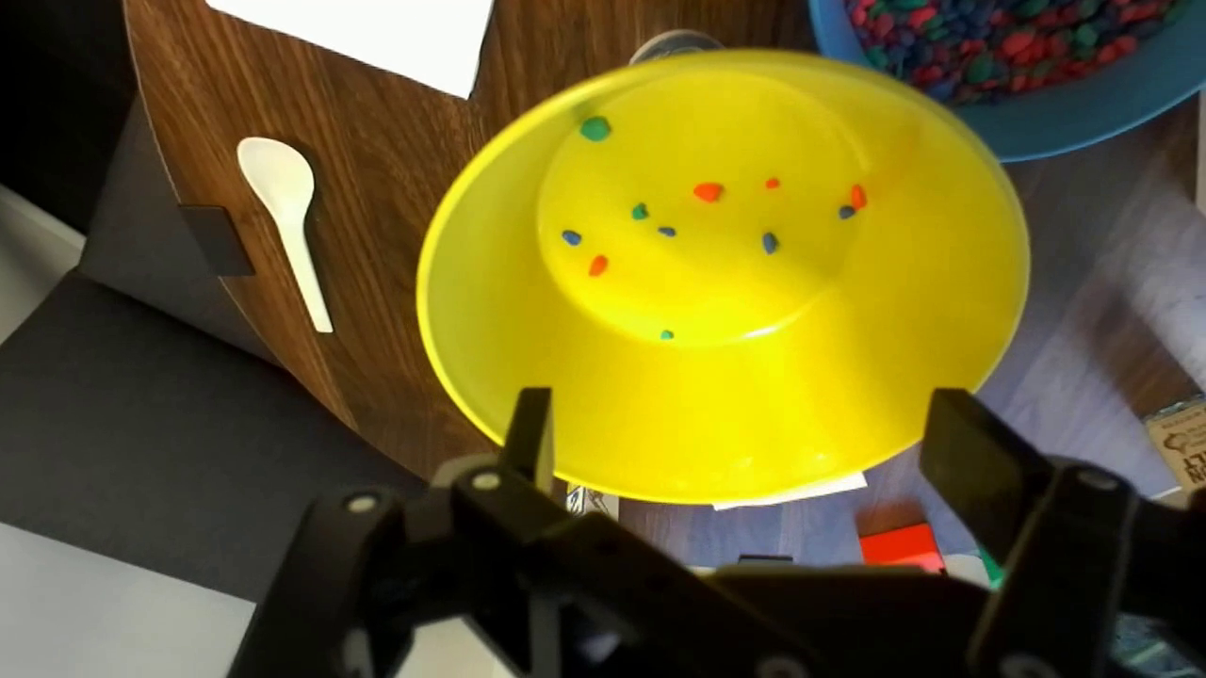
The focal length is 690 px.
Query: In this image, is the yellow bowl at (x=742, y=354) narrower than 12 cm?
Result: No
